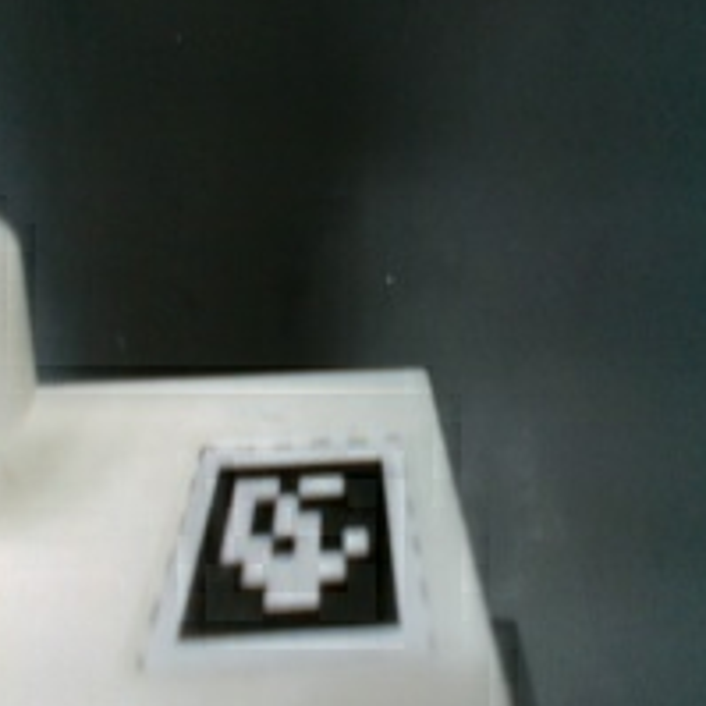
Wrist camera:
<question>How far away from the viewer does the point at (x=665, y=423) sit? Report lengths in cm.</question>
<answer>13.8 centimeters</answer>
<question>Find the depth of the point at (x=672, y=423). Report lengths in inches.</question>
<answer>5.4 inches</answer>
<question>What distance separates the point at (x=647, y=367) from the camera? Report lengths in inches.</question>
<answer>5.3 inches</answer>
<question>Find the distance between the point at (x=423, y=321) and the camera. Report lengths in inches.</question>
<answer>5.1 inches</answer>
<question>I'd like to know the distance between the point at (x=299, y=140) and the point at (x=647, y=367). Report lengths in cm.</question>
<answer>8.8 centimeters</answer>
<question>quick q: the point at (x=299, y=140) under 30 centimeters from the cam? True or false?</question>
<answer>True</answer>
